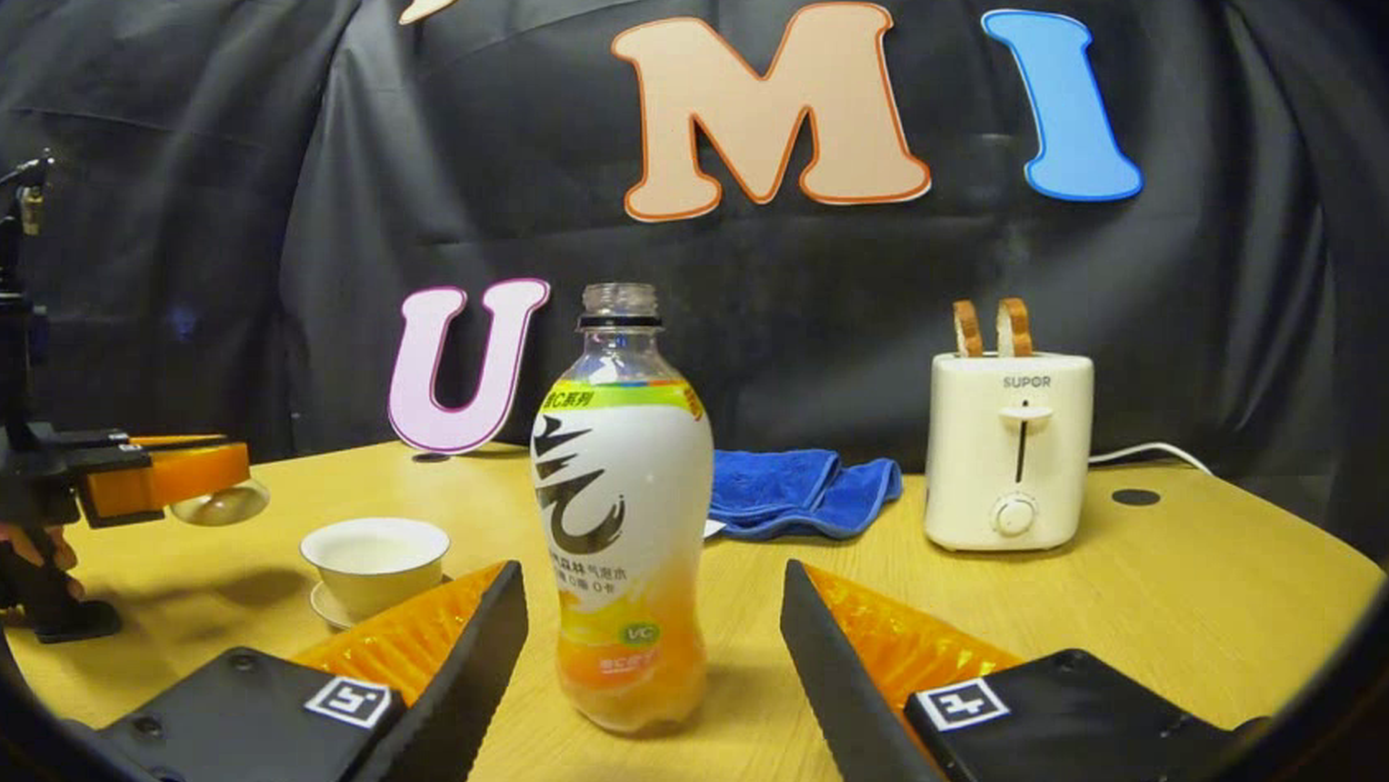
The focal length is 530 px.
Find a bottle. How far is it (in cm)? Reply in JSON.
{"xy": [622, 512], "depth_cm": 15.8}
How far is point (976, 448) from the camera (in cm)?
33.2
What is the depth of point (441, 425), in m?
0.782
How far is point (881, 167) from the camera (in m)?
0.560
